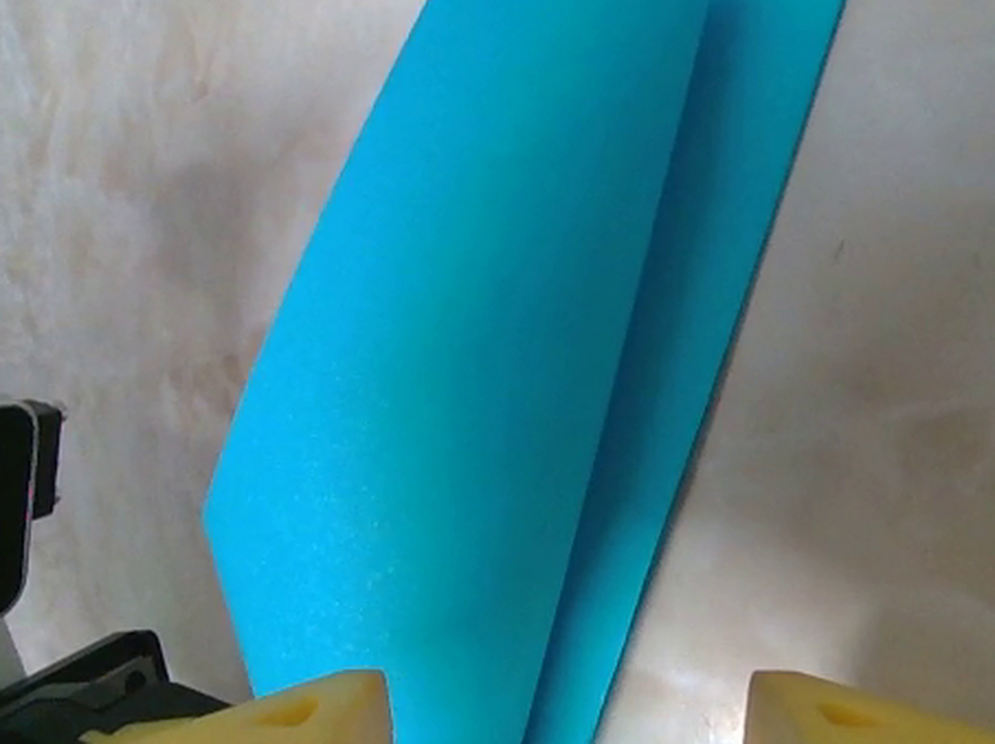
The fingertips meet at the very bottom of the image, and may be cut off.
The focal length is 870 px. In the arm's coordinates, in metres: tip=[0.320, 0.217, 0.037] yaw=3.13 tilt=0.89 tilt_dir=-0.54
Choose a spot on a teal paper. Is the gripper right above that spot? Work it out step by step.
Teal paper: at (420, 468)
Where the gripper would land: (717, 655)
Error right in the picture ≈ -0.019 m
Error up in the picture ≈ 0.026 m
Picture right, in the arm's axes = (cos(yaw), sin(yaw)) = (cos(3.13), sin(3.13)) = (-1.000, 0.012)
Picture up, in the arm's axes = (-sin(yaw), cos(yaw)) = (-0.012, -1.000)
Move = error right · picture right + error up · picture up = -0.019 · (-1.000, 0.012) + 0.026 · (-0.012, -1.000) = (0.019, -0.026) m
New position = tip + move = (0.320, 0.217) + (0.019, -0.026) = (0.339, 0.191) m
Distance to move = √(0.019² + (-0.026)²) = 0.032 m
Lined up (within 0.02 m)? 0.032 ≥ 0.02, so no
